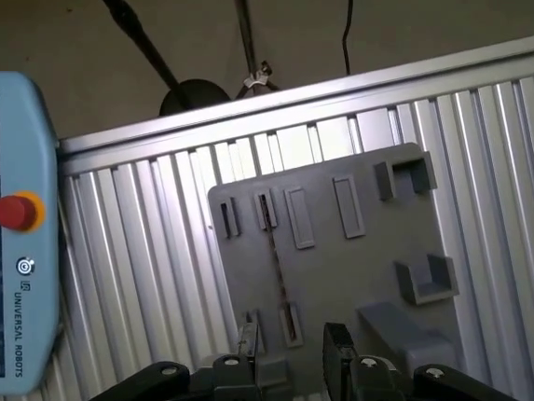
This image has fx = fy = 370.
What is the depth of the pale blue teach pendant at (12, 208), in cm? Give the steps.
Real span ≈ 29.2 cm
Edge pixels: (12, 72), (12, 394)
Apparent span = 394 - 72 = 322 px
Depth = focal length × real span / apparent span = 370 × 29.2 / 322 = 33.6 cm
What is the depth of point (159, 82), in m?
1.147
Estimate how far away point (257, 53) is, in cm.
113.9
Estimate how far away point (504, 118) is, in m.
0.350
